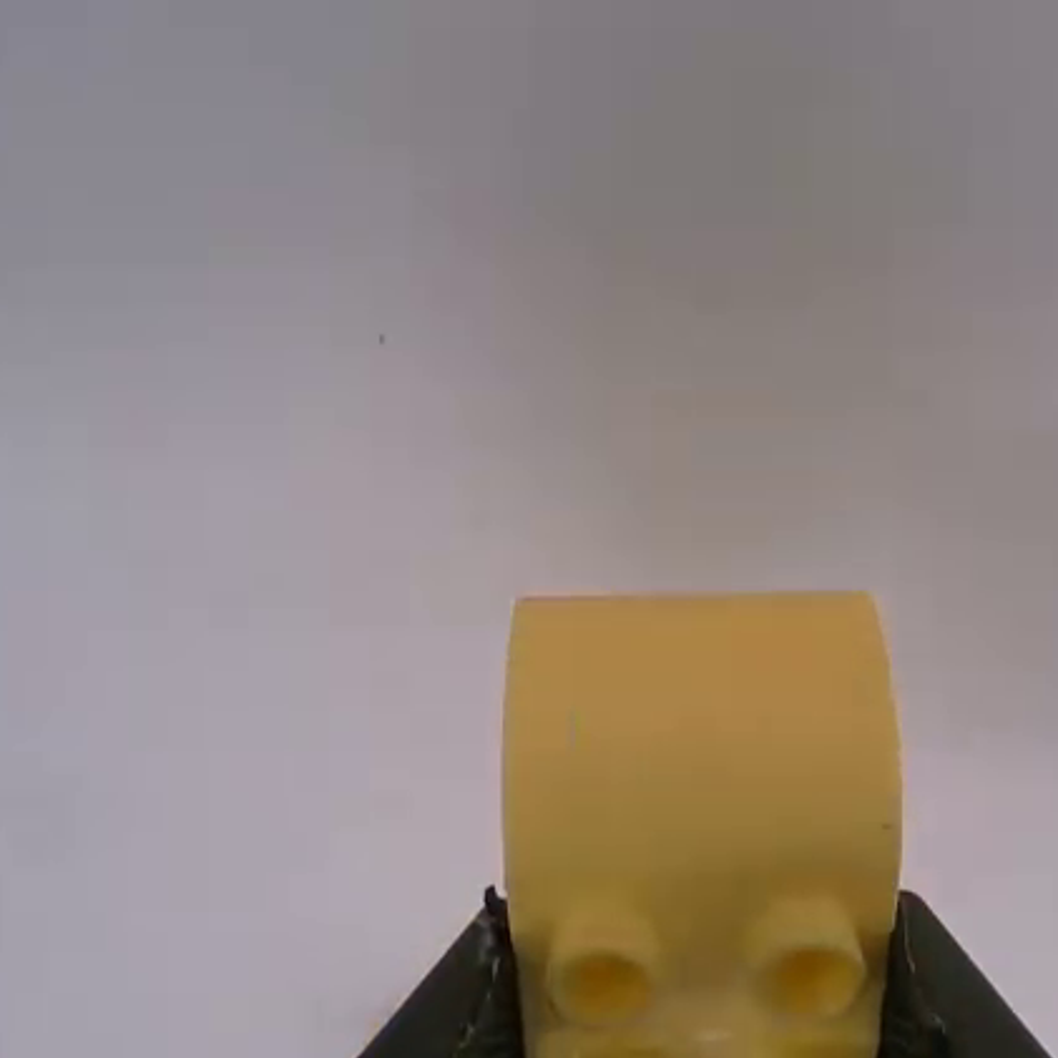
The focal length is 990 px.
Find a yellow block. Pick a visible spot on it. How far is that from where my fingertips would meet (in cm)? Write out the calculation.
Where the fingertips would meet: pixel (677, 956), depth: about 9.5 cm
Yellow block: pixel (704, 772), depth: about 8.1 cm
Forward = object depth - fingertip depth = 8.1 - 9.5 = -1.4 cm
Right of the fingertips: about 0.2 cm
Down from the fingertips: about -2.0 cm
Total distance = sqrt(forward^2 + right^2 + down^2) = sqrt((-1.4)^2 + 0.2^2 + (-2.0)^2) = 2.4 cm
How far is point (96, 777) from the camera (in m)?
0.16
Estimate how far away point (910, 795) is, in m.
0.16
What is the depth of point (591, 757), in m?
0.08
